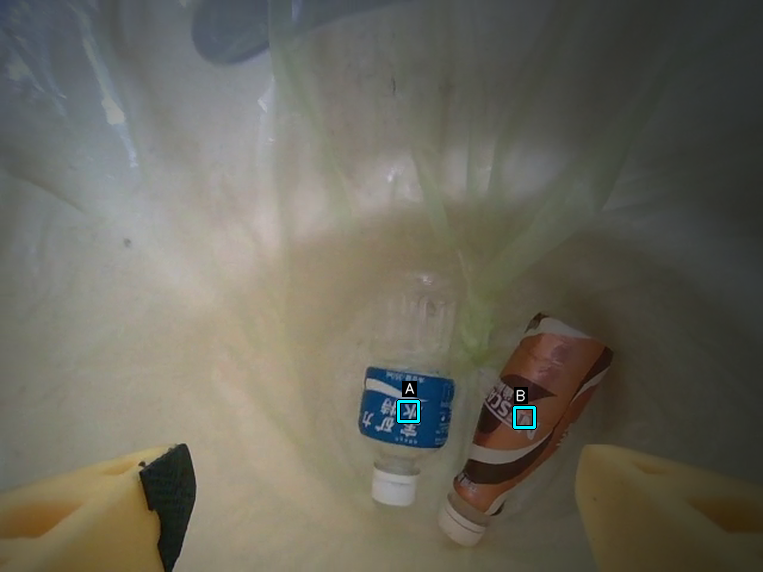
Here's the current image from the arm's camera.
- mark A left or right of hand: right
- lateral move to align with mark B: 0.091 m right
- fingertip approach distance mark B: 0.164 m
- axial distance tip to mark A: 0.171 m
